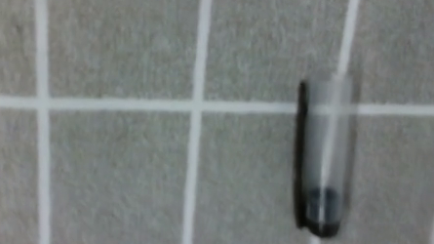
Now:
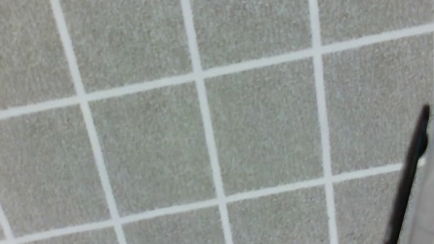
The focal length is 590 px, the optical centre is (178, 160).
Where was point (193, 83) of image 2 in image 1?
out of view
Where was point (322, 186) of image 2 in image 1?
out of view
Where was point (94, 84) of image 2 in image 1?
out of view
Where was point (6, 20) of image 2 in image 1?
out of view
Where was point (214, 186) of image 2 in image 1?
out of view
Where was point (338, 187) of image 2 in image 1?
out of view
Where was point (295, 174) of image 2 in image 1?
out of view
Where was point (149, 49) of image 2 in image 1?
out of view
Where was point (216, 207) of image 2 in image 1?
out of view
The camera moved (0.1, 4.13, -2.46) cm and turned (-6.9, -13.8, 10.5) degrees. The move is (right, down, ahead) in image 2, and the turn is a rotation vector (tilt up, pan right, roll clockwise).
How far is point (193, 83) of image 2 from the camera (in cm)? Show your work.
Match in image 1: out of view, so can't triangulate
Depth by eye ~ 19.2 cm
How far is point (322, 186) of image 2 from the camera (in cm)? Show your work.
Match in image 1: out of view, so can't triangulate
Depth by eye ~ 21.2 cm
